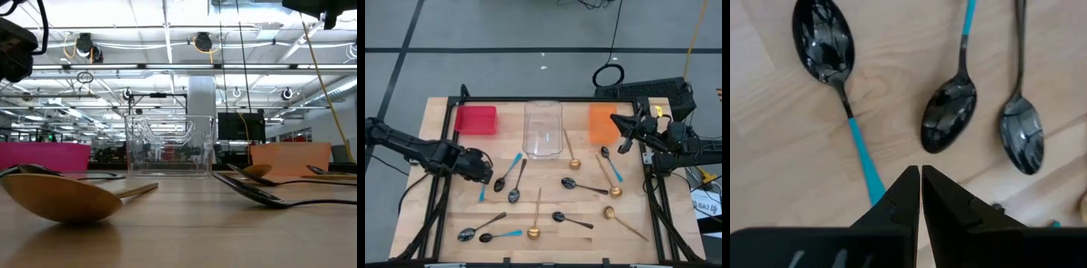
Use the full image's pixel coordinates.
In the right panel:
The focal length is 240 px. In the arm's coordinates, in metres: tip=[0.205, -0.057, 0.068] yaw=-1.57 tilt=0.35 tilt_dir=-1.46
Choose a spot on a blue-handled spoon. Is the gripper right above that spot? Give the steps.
Blue-handled spoon: pixel (839, 89)
Where the gripper would land: (874, 132)
Offset right in the picture ≈ -0.023 m
Offset up in the picture ≈ 0.032 m
Picture right, in the arm's axes = (cos(yaw), sin(yaw)) = (cos(-1.57), sin(-1.57)) = (0.001, -1.000)
Picture up, in the arm's axes = (-sin(yaw), cos(yaw)) = (1.000, 0.001)
Move = offset right · picture right + offset up · picture up = -0.023 · (0.001, -1.000) + 0.032 · (1.000, 0.001) = (0.032, 0.023) m
New position = tip + move = (0.205, -0.057) + (0.032, 0.023) = (0.237, -0.034) m
Length of the move = √(0.032² + 0.023²) = 0.039 m
Lined up (within 0.02 m)? 0.039 ≥ 0.02, so no
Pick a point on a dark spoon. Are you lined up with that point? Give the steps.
Dark spoon: pixel (1021, 129)
Where the gripper would land: (874, 132)
Offset right in the picture ≈ 0.122 m
Offset up in the picture ≈ -0.005 m
Picture right, in the arm's axes = (cos(yaw), sin(yaw)) = (cos(-1.57), sin(-1.57)) = (0.001, -1.000)
Picture up, in the arm's axes = (-sin(yaw), cos(yaw)) = (1.000, 0.001)
Move = offset right · picture right + offset up · picture up = 0.122 · (0.001, -1.000) + (-0.005) · (1.000, 0.001) = (-0.005, -0.122) m
New position = tip + move = (0.205, -0.057) + (-0.005, -0.122) = (0.200, -0.179) m
Length of the move = √((-0.005)² + (-0.122)²) = 0.122 m
Lined up (within 0.02 m)? 0.122 ≥ 0.02, so no
